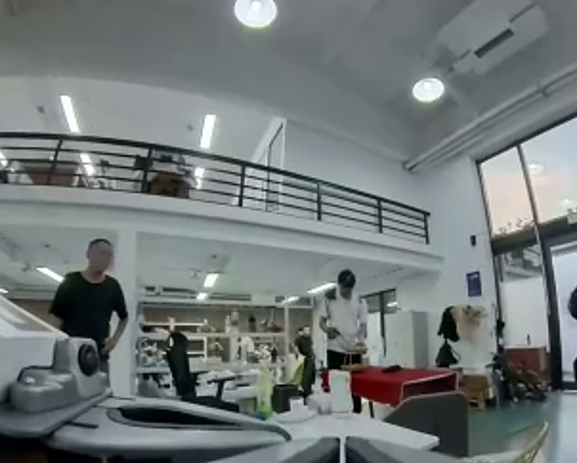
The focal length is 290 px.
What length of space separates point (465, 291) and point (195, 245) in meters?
4.566

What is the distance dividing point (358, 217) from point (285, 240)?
159.5cm

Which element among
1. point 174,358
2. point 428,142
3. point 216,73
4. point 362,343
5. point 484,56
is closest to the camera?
point 174,358

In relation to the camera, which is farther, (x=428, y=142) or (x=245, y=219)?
(x=428, y=142)

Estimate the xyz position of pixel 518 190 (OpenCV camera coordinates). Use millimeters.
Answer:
(3939, -907, 4151)

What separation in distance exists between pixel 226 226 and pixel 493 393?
4.181 m

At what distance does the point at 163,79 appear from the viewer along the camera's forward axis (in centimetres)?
448.8

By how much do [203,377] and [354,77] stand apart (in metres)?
5.302

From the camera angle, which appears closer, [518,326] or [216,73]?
[518,326]

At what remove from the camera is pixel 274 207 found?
4.562 meters

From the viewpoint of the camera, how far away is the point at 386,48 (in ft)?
14.553

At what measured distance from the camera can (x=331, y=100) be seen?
5.353 meters

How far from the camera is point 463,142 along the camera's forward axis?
4808 millimetres

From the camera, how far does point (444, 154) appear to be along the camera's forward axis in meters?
5.270

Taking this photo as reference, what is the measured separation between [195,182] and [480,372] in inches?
188.82

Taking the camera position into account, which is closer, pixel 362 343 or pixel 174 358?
pixel 174 358

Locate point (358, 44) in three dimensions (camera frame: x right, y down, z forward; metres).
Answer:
(1.032, -3.133, 4.475)

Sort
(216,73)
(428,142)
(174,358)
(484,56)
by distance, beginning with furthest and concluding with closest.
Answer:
(428,142), (216,73), (484,56), (174,358)

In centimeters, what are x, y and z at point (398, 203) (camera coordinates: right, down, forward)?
(208.2, -58.4, 534.2)

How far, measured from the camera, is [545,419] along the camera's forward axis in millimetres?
1884

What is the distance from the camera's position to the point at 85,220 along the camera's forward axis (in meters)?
3.241

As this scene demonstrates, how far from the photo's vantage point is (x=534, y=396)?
2684 millimetres

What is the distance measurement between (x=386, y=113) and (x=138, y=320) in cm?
574.8
